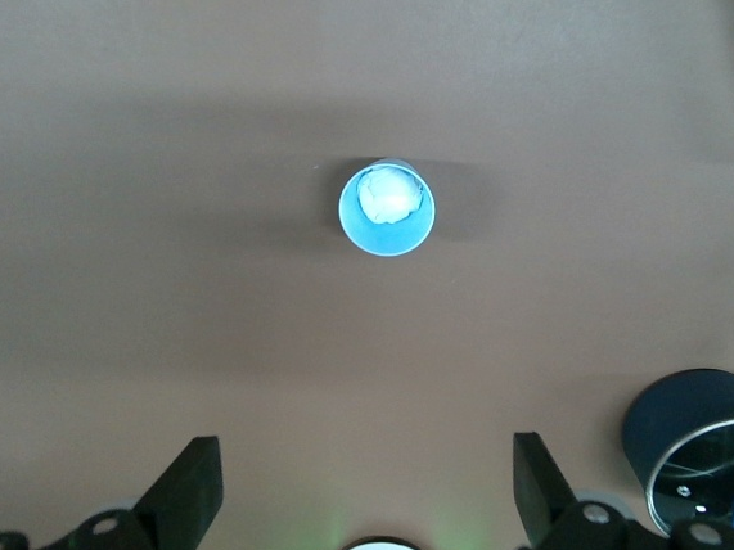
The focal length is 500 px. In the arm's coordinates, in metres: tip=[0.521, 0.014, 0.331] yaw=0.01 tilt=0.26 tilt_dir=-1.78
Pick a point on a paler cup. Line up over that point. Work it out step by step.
Paler cup: pixel (387, 207)
Going straight down, the gripper lands at: (404, 201)
Gap right in the image ≈ -0.016 m
Gap up in the image ≈ -0.005 m
Image right, in the arm's axes = (cos(yaw), sin(yaw)) = (cos(0.01), sin(0.01)) = (1.000, 0.010)
Image up, in the arm's axes = (-sin(yaw), cos(yaw)) = (-0.010, 1.000)
Move = gap right × image right + gap up × image up = -0.016 × (1.000, 0.010) + (-0.005) × (-0.010, 1.000) = (-0.016, -0.005) m
New position = tip + move = (0.521, 0.014) + (-0.016, -0.005) = (0.505, 0.009) m
Length of the move = √((-0.016)² + (-0.005)²) = 0.017 m
Already lined up (within 0.02 m)? 0.017 < 0.02, so yes
